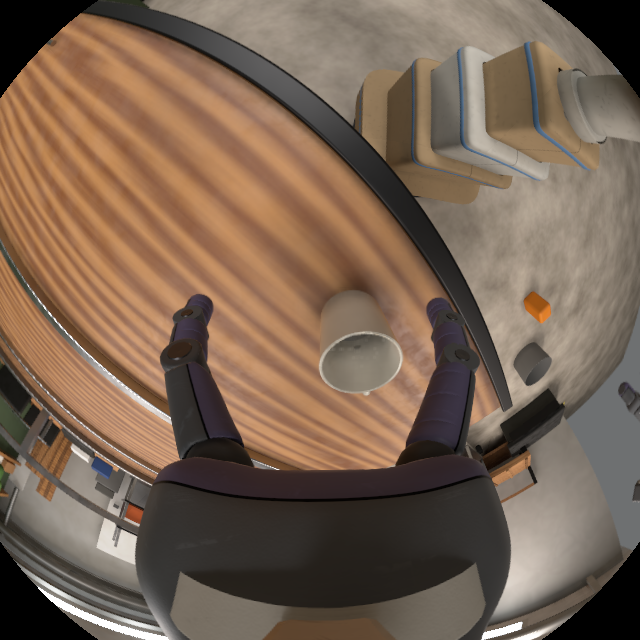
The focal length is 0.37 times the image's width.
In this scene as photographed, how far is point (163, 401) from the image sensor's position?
44.3 centimetres

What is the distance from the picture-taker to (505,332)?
1.330 metres

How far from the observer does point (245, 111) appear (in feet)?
0.585

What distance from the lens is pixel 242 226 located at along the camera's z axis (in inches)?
10.05

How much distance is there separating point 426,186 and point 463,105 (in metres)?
0.484

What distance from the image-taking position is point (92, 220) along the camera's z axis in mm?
222

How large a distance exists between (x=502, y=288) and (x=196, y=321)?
62.85 inches

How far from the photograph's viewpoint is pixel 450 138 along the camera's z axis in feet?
1.080

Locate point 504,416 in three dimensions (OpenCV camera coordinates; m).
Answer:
(2.197, 1.149, 2.019)

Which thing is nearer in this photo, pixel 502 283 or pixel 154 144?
pixel 154 144

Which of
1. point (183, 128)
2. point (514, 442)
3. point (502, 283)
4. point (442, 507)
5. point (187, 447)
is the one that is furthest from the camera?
point (514, 442)

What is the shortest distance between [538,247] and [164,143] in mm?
1783

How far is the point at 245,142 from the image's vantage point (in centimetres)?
20.0

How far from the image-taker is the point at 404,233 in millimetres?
262

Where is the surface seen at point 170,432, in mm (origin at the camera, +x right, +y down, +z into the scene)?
(-436, 328, 533)

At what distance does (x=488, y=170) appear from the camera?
1.412ft

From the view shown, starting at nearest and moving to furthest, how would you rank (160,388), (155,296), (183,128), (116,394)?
(183,128) → (155,296) → (160,388) → (116,394)

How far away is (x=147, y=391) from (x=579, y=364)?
4.050 m

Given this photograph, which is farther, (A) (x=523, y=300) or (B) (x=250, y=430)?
(A) (x=523, y=300)

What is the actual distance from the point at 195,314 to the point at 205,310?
1.3cm

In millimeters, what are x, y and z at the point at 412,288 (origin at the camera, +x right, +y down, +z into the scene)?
(126, -43, 302)

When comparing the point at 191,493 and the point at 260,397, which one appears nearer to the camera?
the point at 191,493

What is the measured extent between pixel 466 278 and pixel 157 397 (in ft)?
4.710
